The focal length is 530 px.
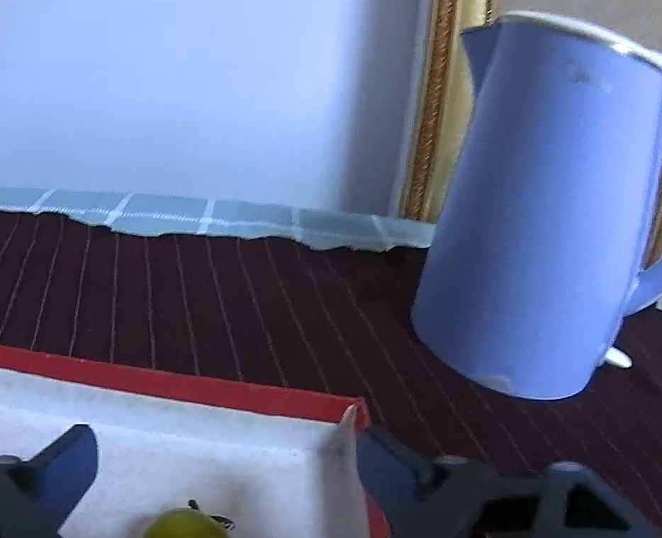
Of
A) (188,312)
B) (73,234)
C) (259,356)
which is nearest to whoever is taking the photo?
(259,356)

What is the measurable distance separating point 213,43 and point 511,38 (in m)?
0.51

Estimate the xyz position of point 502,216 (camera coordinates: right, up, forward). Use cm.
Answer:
(10.3, 3.2, 30.2)

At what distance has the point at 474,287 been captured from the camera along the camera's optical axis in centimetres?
32.0

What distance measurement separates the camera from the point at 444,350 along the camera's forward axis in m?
0.34

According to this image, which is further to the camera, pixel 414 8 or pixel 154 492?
pixel 414 8

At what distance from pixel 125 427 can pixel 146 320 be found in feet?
0.34

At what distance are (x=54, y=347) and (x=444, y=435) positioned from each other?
0.23 metres

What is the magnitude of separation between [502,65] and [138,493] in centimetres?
29.8

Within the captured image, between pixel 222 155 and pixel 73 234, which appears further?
pixel 222 155

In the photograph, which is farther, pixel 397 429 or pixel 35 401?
pixel 397 429

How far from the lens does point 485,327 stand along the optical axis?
0.32m

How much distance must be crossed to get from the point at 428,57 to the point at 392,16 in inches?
4.39

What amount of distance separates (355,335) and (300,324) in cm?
3.7

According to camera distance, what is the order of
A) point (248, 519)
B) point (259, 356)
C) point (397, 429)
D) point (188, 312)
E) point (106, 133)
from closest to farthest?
point (248, 519)
point (397, 429)
point (259, 356)
point (188, 312)
point (106, 133)

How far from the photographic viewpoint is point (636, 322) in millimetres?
441

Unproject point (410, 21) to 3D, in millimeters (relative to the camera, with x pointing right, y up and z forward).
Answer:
(119, 335, 662)

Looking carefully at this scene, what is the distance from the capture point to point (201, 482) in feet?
0.68

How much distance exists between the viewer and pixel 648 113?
26.5 cm

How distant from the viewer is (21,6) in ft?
2.07

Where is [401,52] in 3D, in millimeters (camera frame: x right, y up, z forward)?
(106, 295, 681)

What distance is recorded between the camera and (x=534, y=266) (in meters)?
0.30

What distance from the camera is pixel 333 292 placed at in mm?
392
